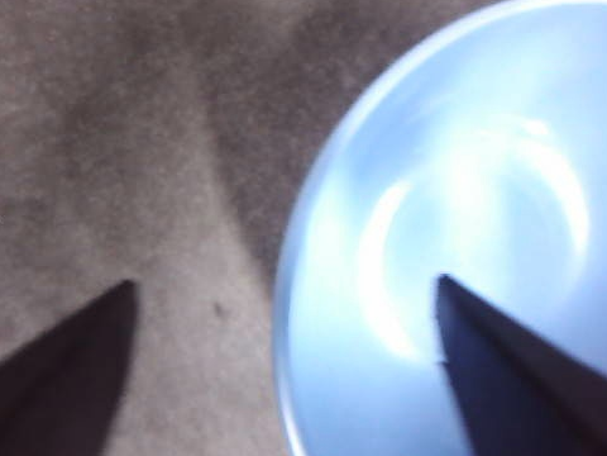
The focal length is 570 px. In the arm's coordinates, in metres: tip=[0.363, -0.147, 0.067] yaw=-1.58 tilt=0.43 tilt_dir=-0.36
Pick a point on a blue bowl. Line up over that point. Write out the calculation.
Blue bowl: pixel (507, 161)
Going straight down, the gripper lands at: (292, 293)
Offset right in the image ≈ 0.068 m
Offset up in the image ≈ 0.029 m
Image right, in the arm's axes = (cos(yaw), sin(yaw)) = (cos(-1.58), sin(-1.58)) = (-0.009, -1.000)
Image up, in the arm's axes = (-sin(yaw), cos(yaw)) = (1.000, -0.009)
Move = offset right * image right + offset up * image up = 0.068 * (-0.009, -1.000) + 0.029 * (1.000, -0.009) = (0.028, -0.068) m
New position = tip + move = (0.363, -0.147) + (0.028, -0.068) = (0.391, -0.215) m
Length of the move = sqrt(0.028^2 + (-0.068)^2) = 0.074 m
Lined up to begin with (within 0.02 m)? 0.074 >= 0.02, so no
